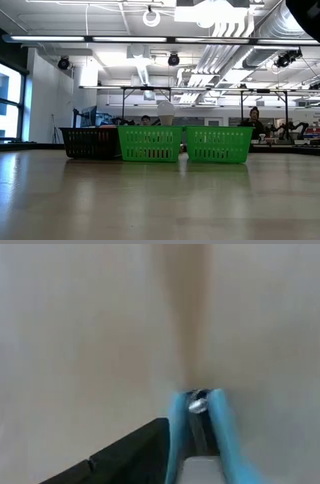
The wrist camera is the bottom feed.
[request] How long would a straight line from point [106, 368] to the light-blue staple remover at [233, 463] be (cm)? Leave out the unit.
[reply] 6.0
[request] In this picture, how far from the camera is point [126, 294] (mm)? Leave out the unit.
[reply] 125
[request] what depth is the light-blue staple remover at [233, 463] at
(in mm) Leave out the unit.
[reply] 117
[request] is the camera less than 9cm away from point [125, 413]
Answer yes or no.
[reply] no
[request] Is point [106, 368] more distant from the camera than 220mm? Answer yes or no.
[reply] no
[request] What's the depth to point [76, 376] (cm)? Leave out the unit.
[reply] 13.4
